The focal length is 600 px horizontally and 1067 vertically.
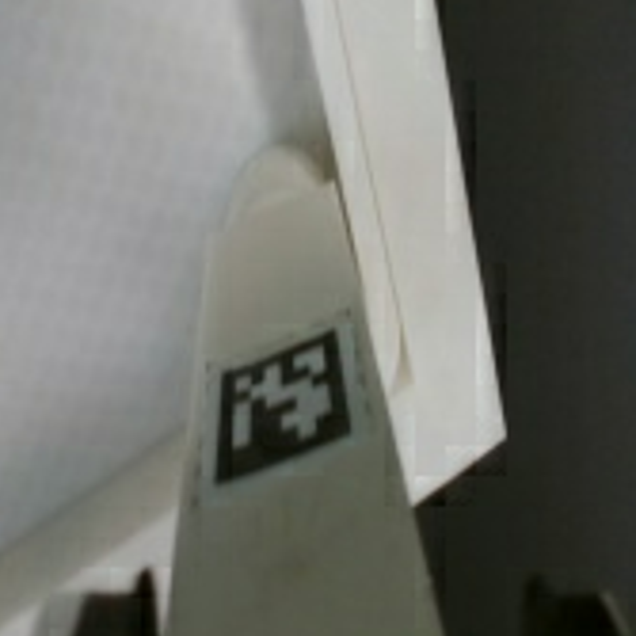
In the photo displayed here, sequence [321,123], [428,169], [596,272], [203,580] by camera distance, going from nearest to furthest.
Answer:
1. [203,580]
2. [428,169]
3. [321,123]
4. [596,272]

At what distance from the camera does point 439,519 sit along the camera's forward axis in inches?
7.99

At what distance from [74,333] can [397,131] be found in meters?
0.10

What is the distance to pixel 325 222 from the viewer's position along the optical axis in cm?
13.1

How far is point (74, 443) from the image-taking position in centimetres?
18.1

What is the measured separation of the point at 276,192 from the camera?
0.15 meters

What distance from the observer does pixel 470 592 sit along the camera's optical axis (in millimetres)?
211

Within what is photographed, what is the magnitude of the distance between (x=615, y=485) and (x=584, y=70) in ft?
0.27

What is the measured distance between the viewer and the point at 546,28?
0.560ft

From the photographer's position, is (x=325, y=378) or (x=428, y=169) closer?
(x=325, y=378)

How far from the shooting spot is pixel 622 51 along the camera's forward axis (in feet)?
0.57

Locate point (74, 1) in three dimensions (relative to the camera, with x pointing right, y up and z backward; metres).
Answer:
(-0.063, 0.046, -0.154)

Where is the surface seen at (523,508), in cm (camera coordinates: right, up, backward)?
(6.9, -3.6, -20.5)

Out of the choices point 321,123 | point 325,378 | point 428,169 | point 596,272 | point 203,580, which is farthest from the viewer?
point 596,272

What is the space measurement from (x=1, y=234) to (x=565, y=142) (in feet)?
0.53

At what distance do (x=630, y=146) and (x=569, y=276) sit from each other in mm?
27

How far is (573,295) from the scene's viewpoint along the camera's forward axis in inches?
7.47

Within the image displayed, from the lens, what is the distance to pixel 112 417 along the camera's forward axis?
0.18 metres

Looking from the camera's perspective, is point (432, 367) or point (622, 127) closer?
point (432, 367)

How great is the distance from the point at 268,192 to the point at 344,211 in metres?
0.02

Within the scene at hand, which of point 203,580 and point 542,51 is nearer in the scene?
point 203,580

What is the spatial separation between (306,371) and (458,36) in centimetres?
9.5

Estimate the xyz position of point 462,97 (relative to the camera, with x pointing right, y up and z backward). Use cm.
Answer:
(4.1, 3.5, -17.2)
